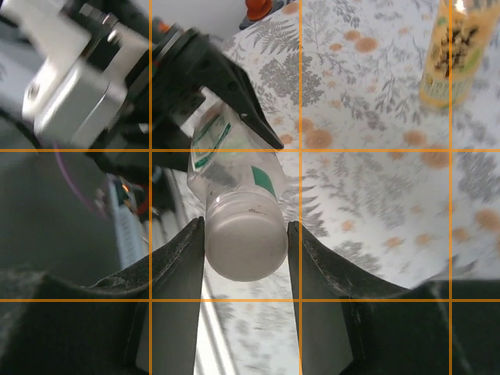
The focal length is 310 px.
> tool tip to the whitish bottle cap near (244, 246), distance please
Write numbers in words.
Thirteen millimetres.
